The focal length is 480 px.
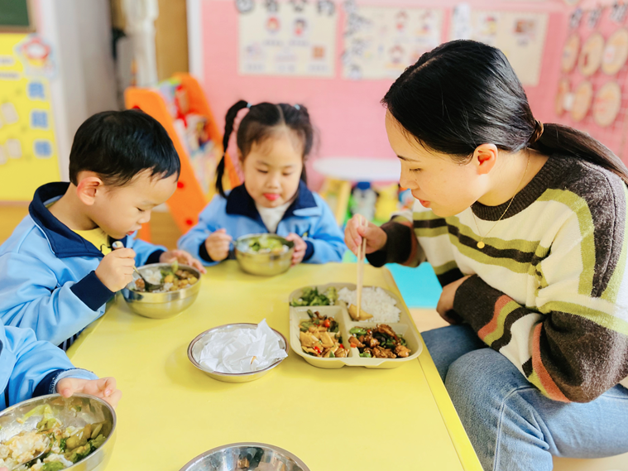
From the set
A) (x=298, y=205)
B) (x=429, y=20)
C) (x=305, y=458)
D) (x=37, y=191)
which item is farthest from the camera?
(x=429, y=20)

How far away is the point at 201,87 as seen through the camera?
376cm

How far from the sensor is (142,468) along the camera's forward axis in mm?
681

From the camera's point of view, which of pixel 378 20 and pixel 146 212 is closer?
pixel 146 212

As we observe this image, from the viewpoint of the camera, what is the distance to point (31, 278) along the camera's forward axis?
3.30 ft

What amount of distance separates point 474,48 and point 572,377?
648 millimetres

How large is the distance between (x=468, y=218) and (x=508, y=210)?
145 millimetres

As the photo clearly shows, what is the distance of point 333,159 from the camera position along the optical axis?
3.94 meters

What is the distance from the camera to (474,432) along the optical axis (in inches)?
37.7

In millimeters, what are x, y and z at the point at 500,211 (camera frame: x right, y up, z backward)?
(422, 55, -1085)

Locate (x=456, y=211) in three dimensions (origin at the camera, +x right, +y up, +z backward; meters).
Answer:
(0.31, 0.05, -1.05)

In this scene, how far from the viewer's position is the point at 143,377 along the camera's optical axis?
0.88 metres

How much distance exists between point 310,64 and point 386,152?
958 millimetres

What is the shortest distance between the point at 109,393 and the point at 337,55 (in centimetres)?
353

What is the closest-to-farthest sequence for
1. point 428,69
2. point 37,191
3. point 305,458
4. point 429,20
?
point 305,458, point 428,69, point 37,191, point 429,20

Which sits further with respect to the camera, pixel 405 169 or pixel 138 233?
pixel 138 233

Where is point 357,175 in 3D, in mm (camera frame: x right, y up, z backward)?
(295, 409, -3281)

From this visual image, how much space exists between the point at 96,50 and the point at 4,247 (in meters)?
3.56

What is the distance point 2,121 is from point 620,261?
4168 millimetres

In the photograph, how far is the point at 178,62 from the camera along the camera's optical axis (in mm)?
4059

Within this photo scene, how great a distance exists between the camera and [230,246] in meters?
1.46

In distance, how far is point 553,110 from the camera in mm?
3824
